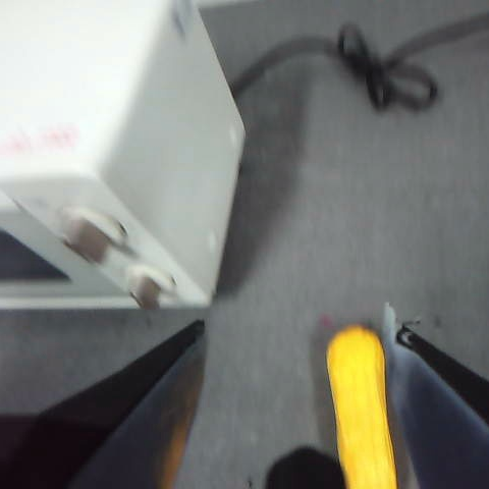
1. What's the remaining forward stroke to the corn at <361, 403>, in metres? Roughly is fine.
0.14 m
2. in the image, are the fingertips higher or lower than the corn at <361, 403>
Higher
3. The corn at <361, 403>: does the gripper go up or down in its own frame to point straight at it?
Down
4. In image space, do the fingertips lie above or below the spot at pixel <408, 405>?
Above
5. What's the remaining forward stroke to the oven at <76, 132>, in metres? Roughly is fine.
0.14 m
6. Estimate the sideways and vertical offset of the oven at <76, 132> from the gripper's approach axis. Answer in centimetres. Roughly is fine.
Left by 12 cm / up by 4 cm
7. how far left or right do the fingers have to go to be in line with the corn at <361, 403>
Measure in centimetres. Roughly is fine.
Right by 4 cm
